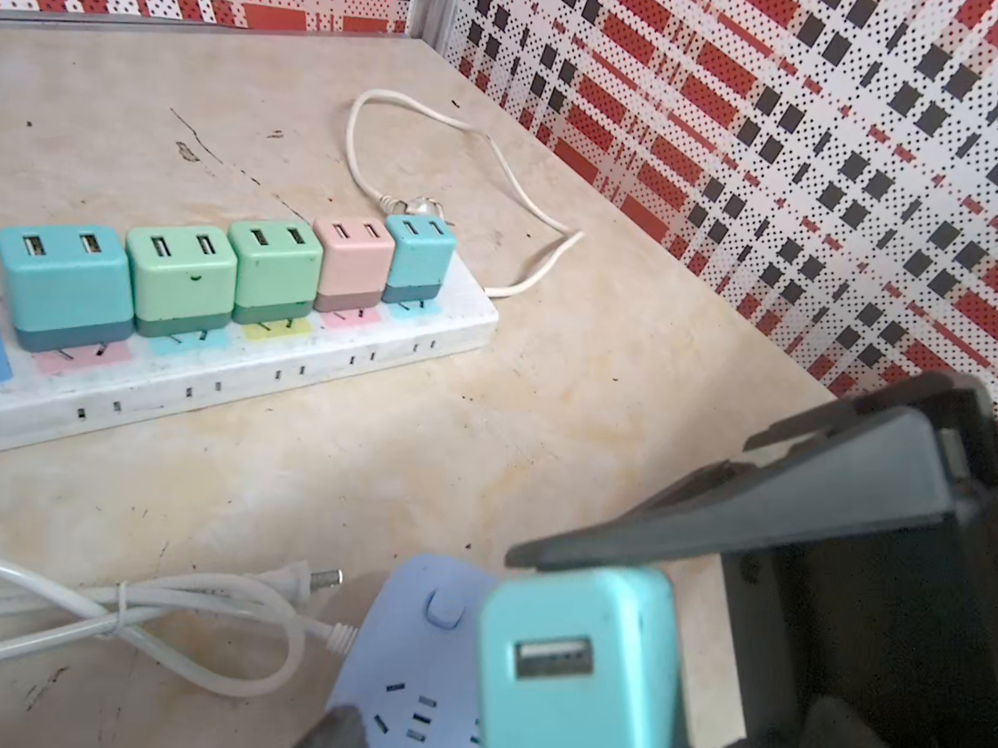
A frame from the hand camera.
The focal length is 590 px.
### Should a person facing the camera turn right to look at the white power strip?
yes

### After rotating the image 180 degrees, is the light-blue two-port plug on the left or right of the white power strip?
left

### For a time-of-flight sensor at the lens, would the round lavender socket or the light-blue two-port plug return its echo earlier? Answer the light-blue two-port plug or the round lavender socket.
the light-blue two-port plug

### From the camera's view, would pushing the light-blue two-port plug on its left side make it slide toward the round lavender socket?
no

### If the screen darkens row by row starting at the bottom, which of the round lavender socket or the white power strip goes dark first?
the round lavender socket

